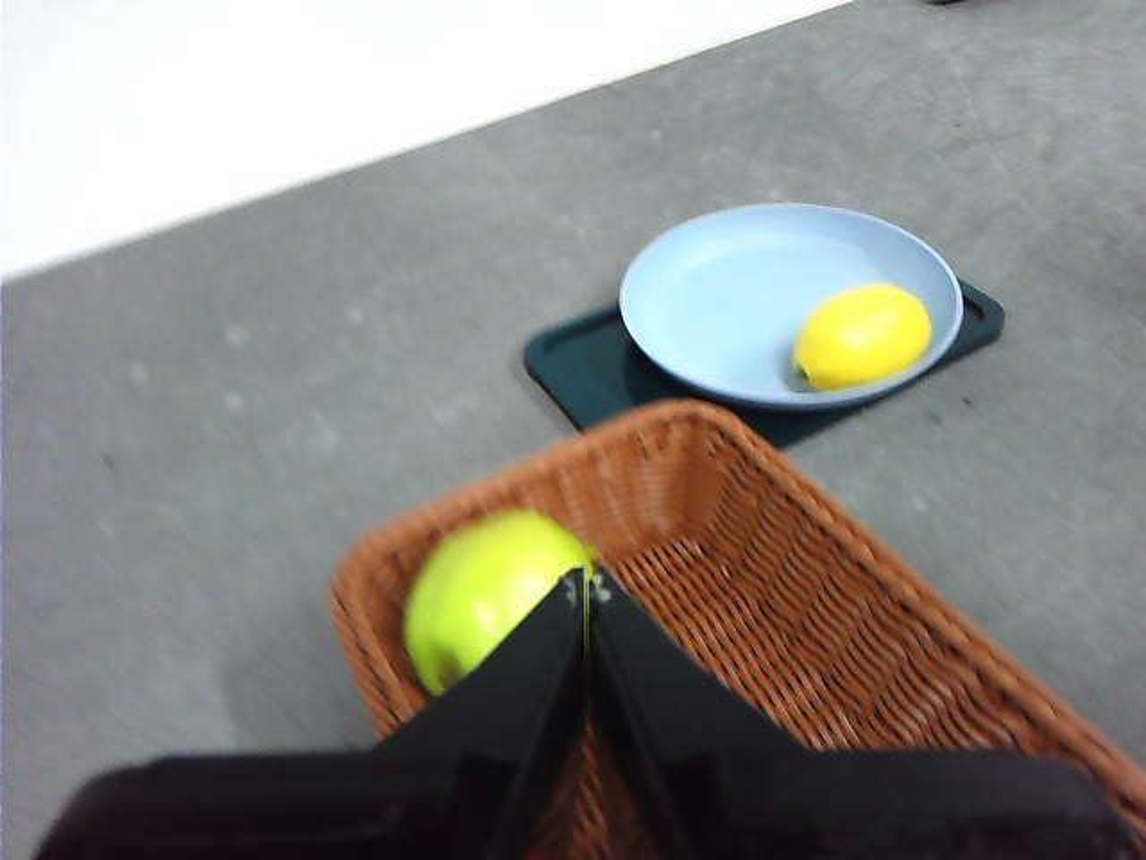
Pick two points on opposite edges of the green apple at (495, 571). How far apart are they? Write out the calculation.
True size ≈ 7.6 cm
Edges: (405, 647), (557, 521)
Size in pixels = √((557 − 405)² + (647 − 521)²) = 197 px
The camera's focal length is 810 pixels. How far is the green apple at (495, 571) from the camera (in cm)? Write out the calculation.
Depth = focal length × true size ÷ size in pixels = 810 × 7.6 ÷ 197 = 31.2 cm
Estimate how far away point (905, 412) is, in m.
0.460
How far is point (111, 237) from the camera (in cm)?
67.2
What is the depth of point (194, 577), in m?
0.419
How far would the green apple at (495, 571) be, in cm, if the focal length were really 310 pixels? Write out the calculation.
Depth = focal length × true size ÷ size in pixels = 310 × 7.6 ÷ 197 = 12.0 cm
